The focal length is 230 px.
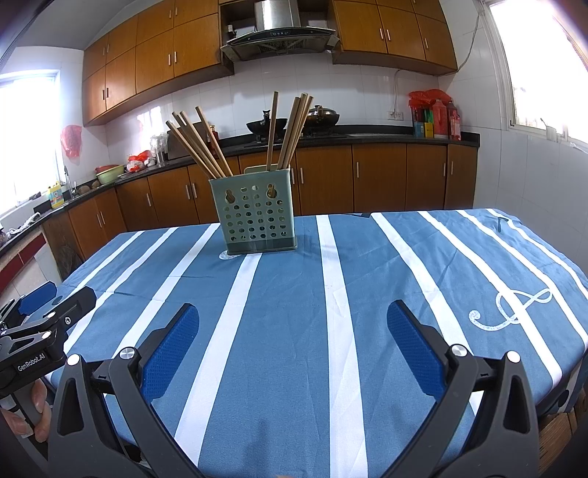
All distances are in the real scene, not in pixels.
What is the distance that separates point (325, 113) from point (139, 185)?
4.948 ft

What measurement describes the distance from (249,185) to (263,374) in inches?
10.52

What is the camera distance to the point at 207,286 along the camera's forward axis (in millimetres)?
320

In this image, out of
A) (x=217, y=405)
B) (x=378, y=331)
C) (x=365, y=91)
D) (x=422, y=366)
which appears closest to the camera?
(x=422, y=366)

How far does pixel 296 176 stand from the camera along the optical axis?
4.798 feet

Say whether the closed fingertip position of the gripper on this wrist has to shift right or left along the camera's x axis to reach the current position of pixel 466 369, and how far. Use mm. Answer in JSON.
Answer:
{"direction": "right", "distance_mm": 58}

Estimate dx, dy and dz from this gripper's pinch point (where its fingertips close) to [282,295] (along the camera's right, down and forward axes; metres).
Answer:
(-0.016, 0.038, 0.162)

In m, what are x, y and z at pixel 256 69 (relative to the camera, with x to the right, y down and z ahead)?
(-0.331, -1.494, 1.575)

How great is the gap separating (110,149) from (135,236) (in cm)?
227.8

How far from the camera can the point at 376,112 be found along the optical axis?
1748 mm

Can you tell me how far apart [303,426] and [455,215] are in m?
0.571

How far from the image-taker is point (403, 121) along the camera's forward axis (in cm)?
176.5

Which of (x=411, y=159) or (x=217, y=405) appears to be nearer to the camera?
(x=217, y=405)

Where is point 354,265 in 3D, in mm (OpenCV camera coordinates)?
(92, 41, 336)

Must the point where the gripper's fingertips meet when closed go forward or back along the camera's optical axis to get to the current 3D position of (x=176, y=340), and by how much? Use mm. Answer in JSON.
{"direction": "back", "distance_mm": 43}

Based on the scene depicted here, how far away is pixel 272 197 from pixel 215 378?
0.273 metres

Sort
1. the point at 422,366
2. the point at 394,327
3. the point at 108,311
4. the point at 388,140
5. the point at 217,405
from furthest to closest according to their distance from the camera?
the point at 388,140
the point at 108,311
the point at 217,405
the point at 394,327
the point at 422,366

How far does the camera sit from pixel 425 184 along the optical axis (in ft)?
4.837

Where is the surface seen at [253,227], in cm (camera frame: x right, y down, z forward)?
(-6.8, -2.0, 38.2)

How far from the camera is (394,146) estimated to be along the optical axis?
4.475 ft

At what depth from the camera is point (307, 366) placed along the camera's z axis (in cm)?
19.2

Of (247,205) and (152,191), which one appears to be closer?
(247,205)

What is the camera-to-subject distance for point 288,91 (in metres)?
1.674

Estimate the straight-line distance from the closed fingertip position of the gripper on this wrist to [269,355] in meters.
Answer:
0.115

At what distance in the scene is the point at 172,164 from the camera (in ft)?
4.605

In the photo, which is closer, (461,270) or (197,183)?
(461,270)

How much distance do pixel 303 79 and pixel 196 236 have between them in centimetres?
181.5
